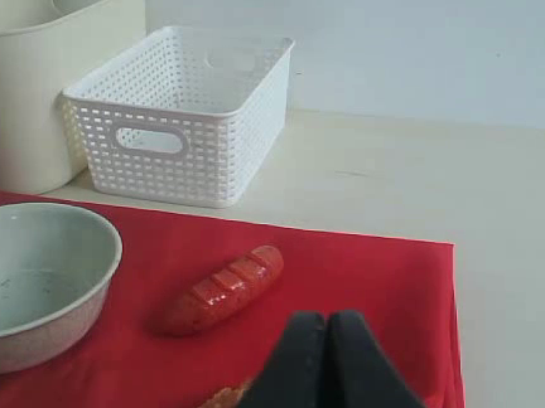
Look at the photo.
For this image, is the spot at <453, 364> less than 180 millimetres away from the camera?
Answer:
No
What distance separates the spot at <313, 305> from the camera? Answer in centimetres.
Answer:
40.8 centimetres
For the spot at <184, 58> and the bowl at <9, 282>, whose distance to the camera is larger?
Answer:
The spot at <184, 58>
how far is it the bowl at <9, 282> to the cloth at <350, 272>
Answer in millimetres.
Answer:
224 millimetres
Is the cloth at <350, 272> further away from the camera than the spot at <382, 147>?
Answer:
No
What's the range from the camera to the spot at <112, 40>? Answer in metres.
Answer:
0.560 metres
